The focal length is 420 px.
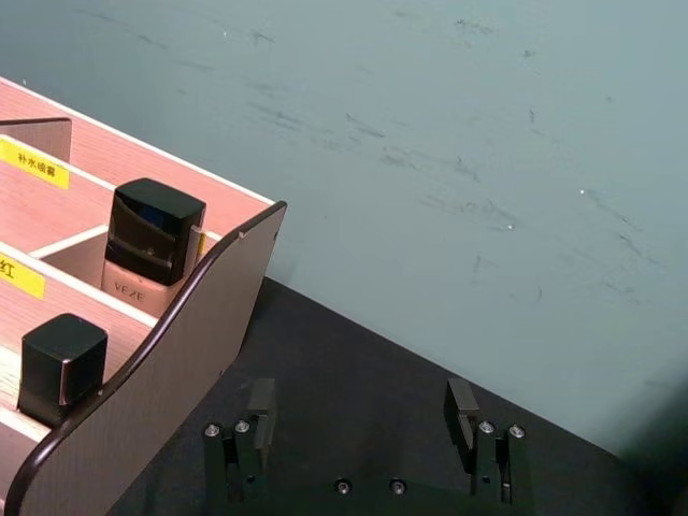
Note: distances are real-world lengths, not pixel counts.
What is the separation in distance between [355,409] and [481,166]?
0.230m

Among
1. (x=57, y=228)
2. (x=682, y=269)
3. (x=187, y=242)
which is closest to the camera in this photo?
(x=187, y=242)

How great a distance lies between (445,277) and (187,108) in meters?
0.313

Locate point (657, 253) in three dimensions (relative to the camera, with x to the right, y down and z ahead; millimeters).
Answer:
(264, -4, 351)

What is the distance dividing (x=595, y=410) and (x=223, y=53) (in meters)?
0.502

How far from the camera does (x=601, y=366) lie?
1.303 ft

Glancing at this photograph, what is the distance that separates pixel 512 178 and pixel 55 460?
35.8cm

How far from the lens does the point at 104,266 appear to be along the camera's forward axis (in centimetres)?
21.5

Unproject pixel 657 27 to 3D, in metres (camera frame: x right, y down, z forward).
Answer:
(0.227, -0.166, 0.302)

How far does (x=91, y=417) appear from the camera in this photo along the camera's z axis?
6.05 inches

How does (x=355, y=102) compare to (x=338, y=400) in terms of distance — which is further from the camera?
(x=355, y=102)

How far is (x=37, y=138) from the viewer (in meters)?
0.272

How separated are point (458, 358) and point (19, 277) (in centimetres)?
37.6

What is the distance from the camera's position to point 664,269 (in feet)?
1.159

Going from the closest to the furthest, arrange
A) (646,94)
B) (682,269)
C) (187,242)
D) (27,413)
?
(27,413)
(187,242)
(646,94)
(682,269)

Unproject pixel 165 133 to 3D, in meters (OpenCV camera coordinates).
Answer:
(-0.189, -0.133, 0.451)

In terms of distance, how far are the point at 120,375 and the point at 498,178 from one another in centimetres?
32.3

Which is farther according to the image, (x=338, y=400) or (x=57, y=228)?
(x=338, y=400)

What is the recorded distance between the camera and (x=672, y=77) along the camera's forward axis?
1.014 ft

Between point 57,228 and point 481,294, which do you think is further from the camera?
point 481,294

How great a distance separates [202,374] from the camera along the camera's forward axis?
265mm

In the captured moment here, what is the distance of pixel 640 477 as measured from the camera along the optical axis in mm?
392

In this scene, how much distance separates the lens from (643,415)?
402 millimetres
